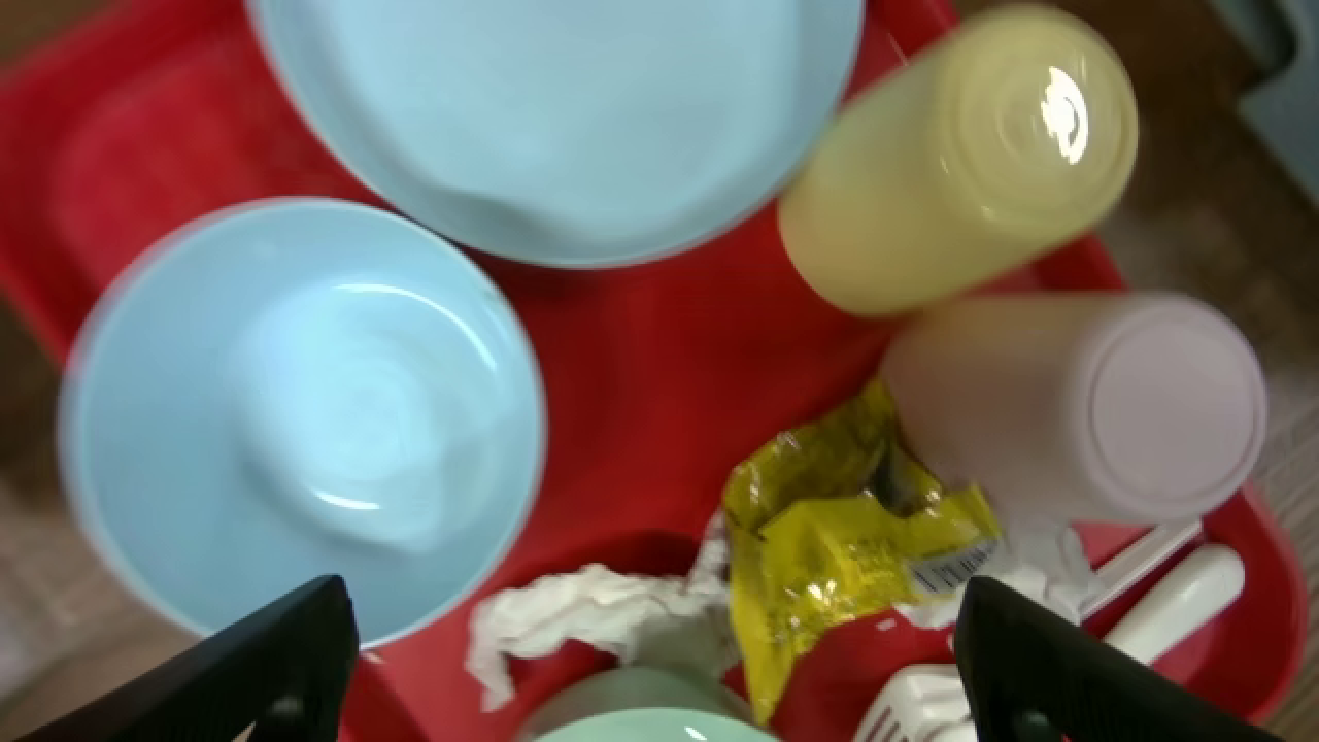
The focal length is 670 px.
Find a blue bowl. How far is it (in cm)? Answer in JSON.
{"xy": [299, 413], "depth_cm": 21.5}
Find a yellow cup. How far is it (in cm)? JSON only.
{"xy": [959, 153], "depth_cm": 15.0}
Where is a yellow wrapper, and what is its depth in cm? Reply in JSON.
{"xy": [846, 538], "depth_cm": 18.8}
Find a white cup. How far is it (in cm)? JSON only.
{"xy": [1072, 402], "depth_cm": 15.4}
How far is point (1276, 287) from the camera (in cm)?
25.6
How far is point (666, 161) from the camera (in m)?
0.225
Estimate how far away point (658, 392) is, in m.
0.229
